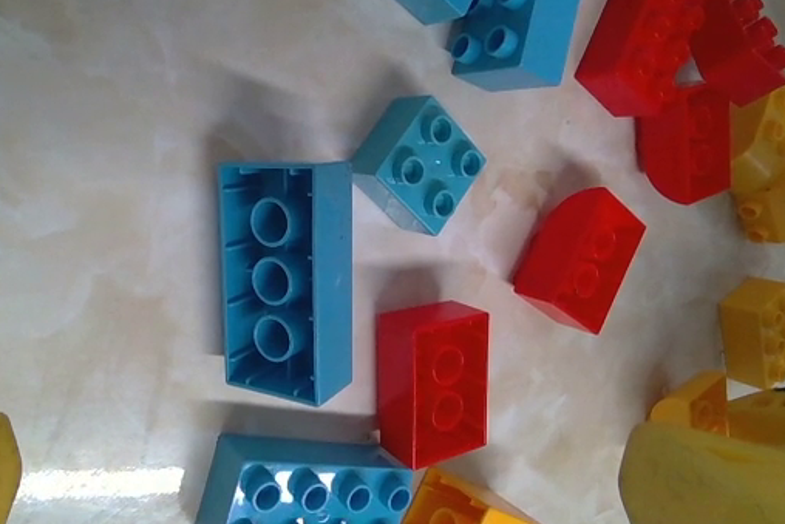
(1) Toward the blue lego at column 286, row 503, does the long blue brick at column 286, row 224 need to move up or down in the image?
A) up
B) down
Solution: B
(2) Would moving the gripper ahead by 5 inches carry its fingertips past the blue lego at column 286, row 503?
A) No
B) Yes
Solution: B
